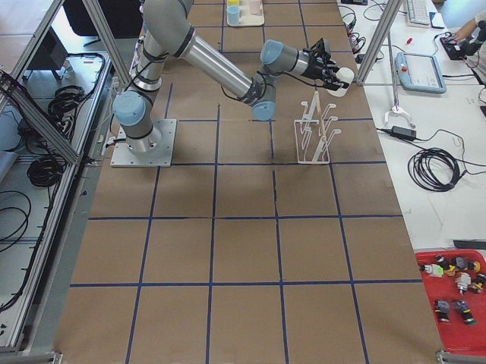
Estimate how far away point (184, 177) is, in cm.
115.1
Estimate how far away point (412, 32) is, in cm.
174.8
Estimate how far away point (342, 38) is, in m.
1.592
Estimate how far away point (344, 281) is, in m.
0.942
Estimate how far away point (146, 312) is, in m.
0.903
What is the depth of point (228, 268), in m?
0.971
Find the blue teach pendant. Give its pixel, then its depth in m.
(413, 71), 1.517 m
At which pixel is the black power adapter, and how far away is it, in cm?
(402, 132), 133.0 cm
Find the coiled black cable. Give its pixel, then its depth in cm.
(419, 169), 123.9 cm
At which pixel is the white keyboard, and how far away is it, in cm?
(418, 15), 176.6 cm
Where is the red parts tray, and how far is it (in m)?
(455, 279), 1.001 m
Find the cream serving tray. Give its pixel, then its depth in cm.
(247, 18), 168.5 cm
